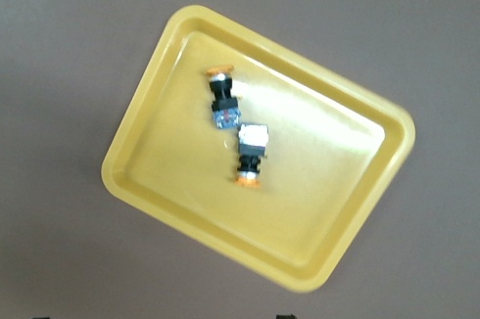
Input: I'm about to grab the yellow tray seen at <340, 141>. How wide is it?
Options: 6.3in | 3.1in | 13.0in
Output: 13.0in
